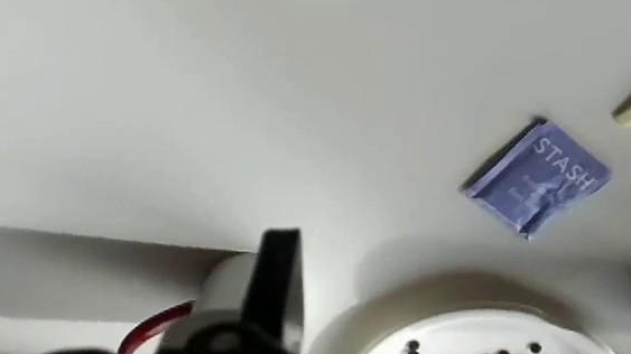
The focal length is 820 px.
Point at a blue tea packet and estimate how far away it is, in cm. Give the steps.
Pixel: (548, 173)
Edges: (499, 217), (578, 146)
Size in the image = √((578 − 499)² + (217 − 146)²) = 106 px
True size ≈ 7.1 cm
Depth = focal length × true size ÷ size in the image = 820 × 7.1 ÷ 106 = 54.9 cm
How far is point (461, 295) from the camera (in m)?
0.603
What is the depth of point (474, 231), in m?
0.572
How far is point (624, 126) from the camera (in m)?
0.517
